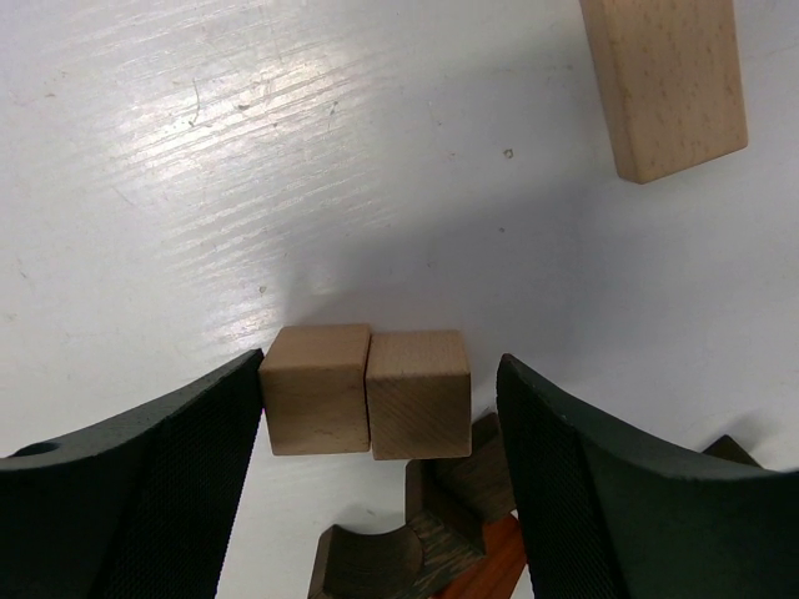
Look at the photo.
> Work out how far left or right the reddish-brown block seen at [499, 567] is from the claw. I need it in mm.
45 millimetres right, approximately.
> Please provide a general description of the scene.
Two dark gripper fingers extend over a pale, scuffed surface, with two light brown wooden blocks side by side between them. Another wooden block lies at the upper right, and several darker pieces, including one with a curved cutout, are gathered near the bottom. Light reflects off the surface on the left side.
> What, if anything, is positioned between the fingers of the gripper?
Two light brown wooden blocks are positioned side by side between the gripper's fingers.
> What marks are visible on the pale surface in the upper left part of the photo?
Small scratches and dark specks
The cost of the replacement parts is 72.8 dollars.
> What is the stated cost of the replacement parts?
The stated cost of the replacement parts is 72.8 dollars.
